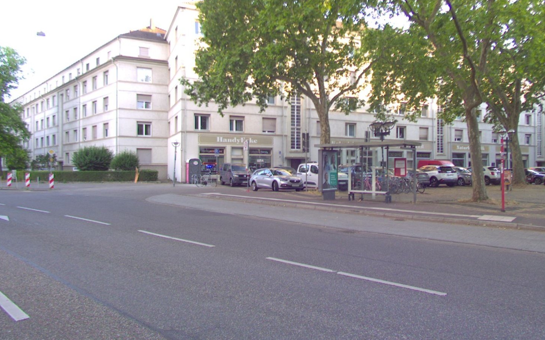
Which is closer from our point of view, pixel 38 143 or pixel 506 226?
pixel 506 226

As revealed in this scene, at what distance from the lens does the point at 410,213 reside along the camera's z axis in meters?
12.6

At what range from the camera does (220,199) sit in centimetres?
1885

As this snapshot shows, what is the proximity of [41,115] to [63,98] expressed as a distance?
34.6 ft

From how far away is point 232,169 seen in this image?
33.2 metres

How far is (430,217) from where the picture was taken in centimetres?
1177

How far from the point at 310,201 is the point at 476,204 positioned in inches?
266

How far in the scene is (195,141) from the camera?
36425mm

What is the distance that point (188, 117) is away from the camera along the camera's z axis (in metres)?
36.2

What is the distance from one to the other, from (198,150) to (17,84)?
102ft

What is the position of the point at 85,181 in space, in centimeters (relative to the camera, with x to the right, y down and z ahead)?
(-1748, 105, 3600)

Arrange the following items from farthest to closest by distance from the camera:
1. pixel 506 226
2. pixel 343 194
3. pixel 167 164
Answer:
pixel 167 164, pixel 343 194, pixel 506 226

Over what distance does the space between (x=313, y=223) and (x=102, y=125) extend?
40939mm

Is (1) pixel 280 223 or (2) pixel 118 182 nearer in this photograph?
(1) pixel 280 223

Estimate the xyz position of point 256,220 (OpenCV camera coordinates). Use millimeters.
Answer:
(-490, 1576, 12027)

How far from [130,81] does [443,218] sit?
129 feet

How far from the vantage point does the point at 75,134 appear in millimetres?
53716

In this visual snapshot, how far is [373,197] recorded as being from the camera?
63.4ft

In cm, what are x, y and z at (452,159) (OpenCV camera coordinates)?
(2446, -134, 5001)

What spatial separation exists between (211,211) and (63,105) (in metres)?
52.1

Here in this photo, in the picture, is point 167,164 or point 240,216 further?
point 167,164

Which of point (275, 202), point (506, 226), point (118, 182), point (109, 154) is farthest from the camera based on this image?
point (109, 154)

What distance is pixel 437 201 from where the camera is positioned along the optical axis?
54.9 feet
